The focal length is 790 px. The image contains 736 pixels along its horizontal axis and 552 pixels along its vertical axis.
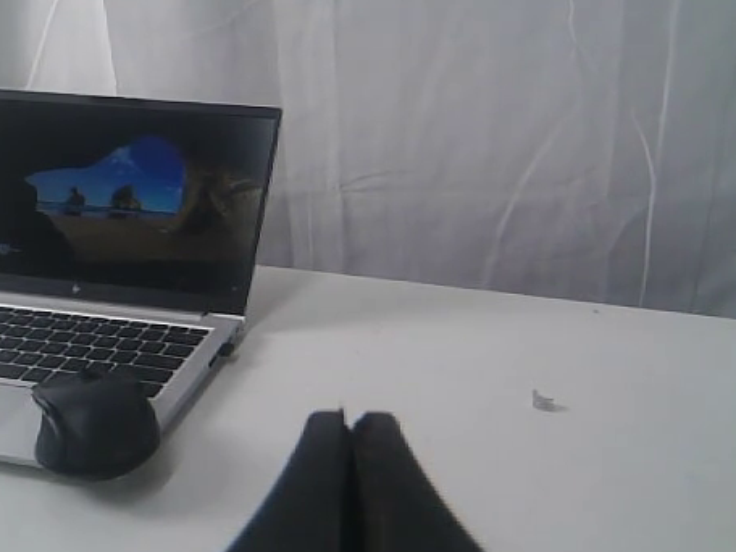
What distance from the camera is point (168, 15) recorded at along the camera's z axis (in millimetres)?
819

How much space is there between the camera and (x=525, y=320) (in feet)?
2.322

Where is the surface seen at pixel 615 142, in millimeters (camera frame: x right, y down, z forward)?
(238, -129, 774)

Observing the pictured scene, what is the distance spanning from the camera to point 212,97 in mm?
842

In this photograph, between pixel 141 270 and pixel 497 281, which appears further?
pixel 497 281

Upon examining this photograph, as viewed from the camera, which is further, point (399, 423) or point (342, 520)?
point (399, 423)

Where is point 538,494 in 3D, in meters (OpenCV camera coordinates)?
(0.100, 0.128, 0.475)

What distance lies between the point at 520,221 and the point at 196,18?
396 mm

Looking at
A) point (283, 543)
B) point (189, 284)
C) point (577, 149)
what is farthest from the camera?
point (577, 149)

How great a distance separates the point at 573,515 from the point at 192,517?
0.701ft

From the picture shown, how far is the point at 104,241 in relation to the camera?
68.1 cm

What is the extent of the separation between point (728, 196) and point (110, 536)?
628 millimetres

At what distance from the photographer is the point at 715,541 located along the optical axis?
0.446 m

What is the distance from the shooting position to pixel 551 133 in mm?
783

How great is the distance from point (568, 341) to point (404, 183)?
10.06 inches

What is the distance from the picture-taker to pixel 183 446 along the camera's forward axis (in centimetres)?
50.3

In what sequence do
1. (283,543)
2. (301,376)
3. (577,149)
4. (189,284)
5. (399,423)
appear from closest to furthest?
(283,543) < (399,423) < (301,376) < (189,284) < (577,149)

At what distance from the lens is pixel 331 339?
653 millimetres

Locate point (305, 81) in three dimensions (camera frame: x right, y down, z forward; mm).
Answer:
(-64, -202, 815)

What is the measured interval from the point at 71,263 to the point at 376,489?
64.1cm

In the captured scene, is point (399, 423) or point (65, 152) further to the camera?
point (65, 152)

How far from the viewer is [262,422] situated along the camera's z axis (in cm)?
53.3

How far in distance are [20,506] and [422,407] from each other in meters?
0.262
